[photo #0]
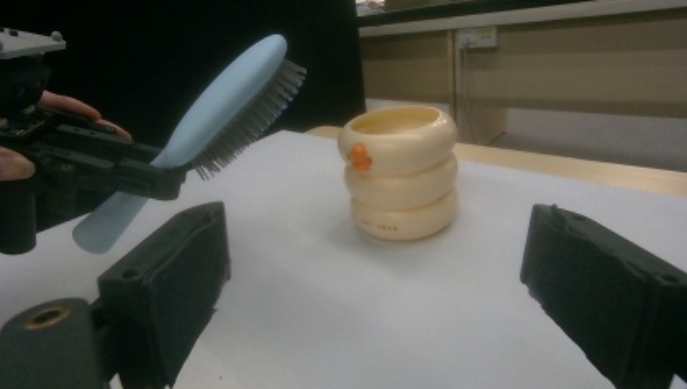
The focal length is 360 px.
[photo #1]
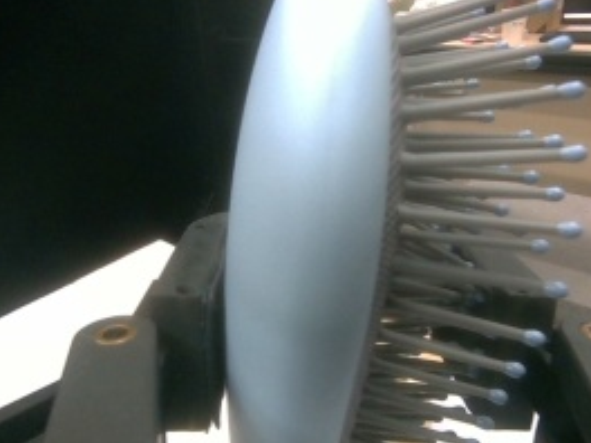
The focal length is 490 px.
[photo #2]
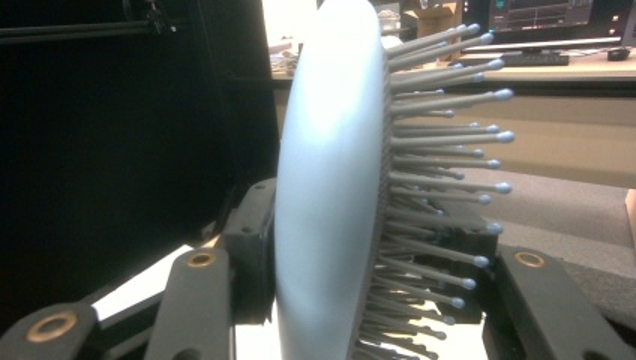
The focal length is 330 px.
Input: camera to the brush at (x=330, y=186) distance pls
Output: 61mm
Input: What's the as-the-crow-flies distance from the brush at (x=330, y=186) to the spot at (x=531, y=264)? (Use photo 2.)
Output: 49mm
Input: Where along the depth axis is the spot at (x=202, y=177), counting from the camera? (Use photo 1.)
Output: 1641mm
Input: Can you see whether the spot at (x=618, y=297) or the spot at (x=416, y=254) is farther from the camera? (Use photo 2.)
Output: the spot at (x=618, y=297)
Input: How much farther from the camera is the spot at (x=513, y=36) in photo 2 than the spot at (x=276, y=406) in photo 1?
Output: 1407mm
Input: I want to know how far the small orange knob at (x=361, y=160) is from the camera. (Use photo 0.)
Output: 287mm
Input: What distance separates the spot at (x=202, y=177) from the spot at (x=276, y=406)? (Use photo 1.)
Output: 1616mm
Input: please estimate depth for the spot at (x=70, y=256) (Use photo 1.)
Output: 1375mm
